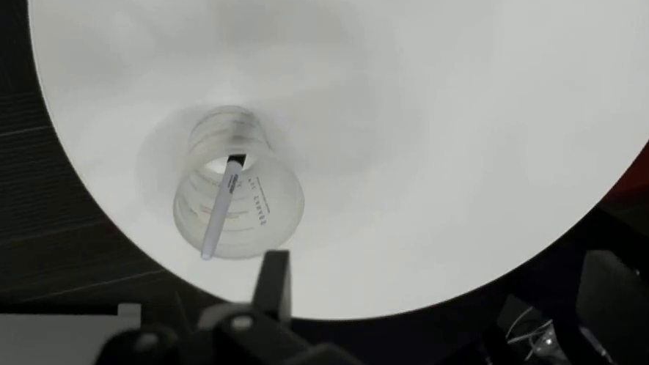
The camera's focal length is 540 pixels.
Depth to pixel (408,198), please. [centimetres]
55.2
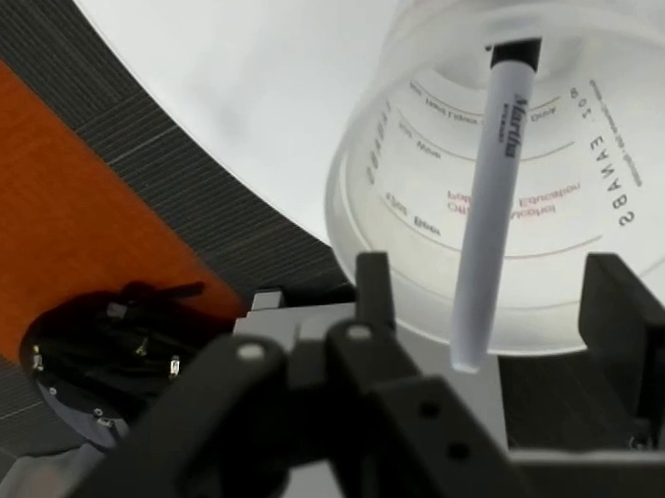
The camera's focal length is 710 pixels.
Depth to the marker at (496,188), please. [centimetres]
17.7
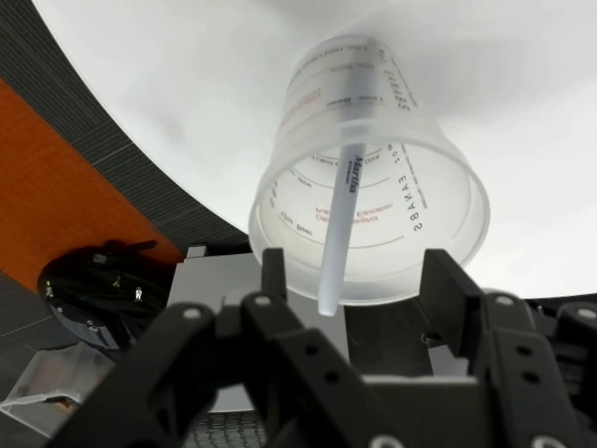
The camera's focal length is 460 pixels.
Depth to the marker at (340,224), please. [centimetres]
20.0
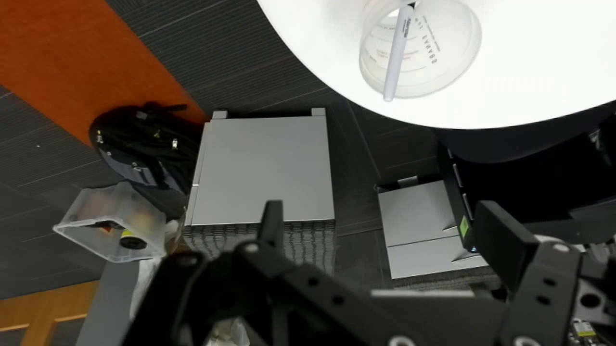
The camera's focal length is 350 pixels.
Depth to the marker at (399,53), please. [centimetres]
29.4
